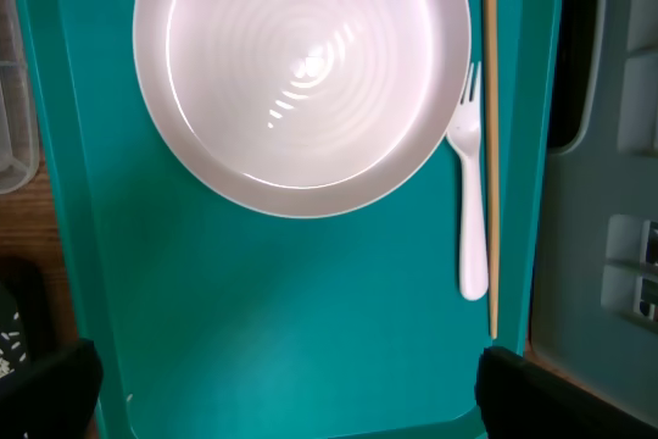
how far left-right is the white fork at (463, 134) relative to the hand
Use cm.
11.1 to the right
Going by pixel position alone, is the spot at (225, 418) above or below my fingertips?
below
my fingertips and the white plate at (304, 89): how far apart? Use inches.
7.1
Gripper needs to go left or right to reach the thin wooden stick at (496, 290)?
right
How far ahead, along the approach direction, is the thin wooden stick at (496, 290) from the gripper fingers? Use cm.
16.4
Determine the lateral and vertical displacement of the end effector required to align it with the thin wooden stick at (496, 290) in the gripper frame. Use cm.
15.0 to the right, 9.9 down
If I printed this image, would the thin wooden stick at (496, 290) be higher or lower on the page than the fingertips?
higher
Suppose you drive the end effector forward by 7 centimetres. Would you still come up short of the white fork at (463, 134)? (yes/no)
yes
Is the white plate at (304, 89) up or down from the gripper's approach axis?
up
